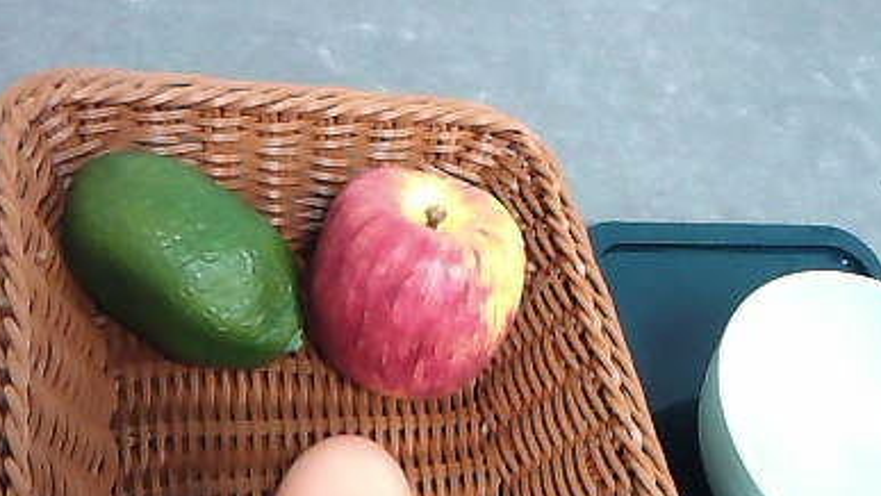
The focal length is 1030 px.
- Given a maximum jaw aperture of 10 cm, is the green avocado too wide to be grasped between the jaws? Format: JSON
- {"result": false}
- Getting the basket at (130, 467) to the red apple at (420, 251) means moving it which way on screen, right or left? Format: JSON
- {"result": "right"}
- Where the green avocado is the reference, is the red apple right or left of it in the photo? Format: JSON
- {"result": "right"}
- is the red apple less than 3 cm across
Format: JSON
- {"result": false}
- Using the red apple as the origin, is the basket at (130, 467) up or down along the image's vertical axis? Format: JSON
- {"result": "down"}
- The basket at (130, 467) is the goal: which vertical direction on screen gets the green avocado there? Format: JSON
- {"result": "down"}
